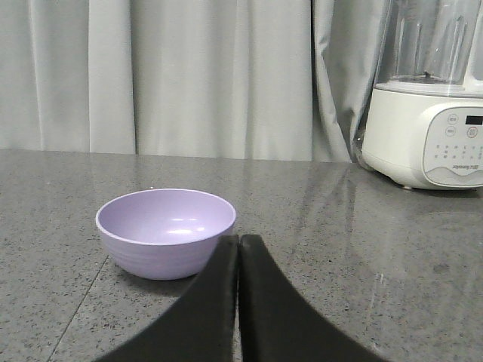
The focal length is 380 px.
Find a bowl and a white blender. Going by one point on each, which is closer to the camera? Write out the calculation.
Bowl: at (160, 233), depth ~ 41.2 cm
White blender: at (423, 137), depth ~ 60.3 cm
Comparison: 41.2 < 60.3
Closer: bowl
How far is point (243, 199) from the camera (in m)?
0.581
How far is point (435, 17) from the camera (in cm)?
65.6
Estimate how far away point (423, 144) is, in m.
0.606
